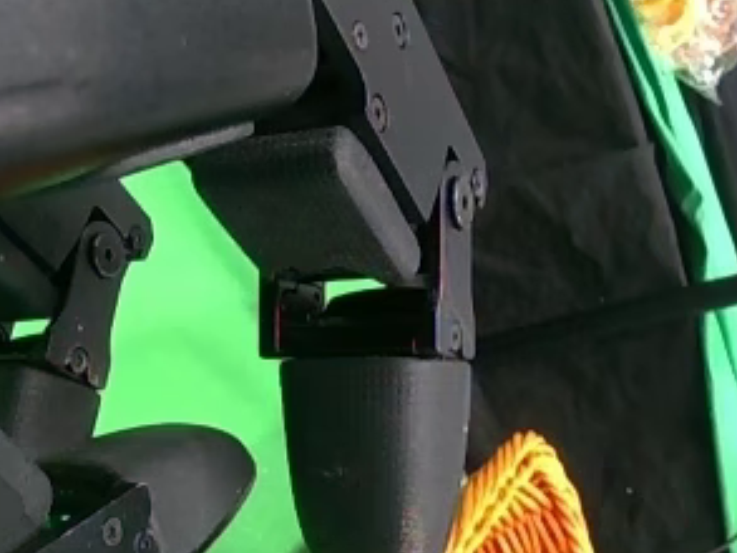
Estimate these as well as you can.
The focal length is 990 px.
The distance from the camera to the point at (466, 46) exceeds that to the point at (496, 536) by 42.0 centimeters.
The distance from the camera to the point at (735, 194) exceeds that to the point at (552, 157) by 21.2 centimeters.
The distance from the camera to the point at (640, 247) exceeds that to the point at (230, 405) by 47.4 centimeters.
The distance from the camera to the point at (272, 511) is 36.1 centimeters.
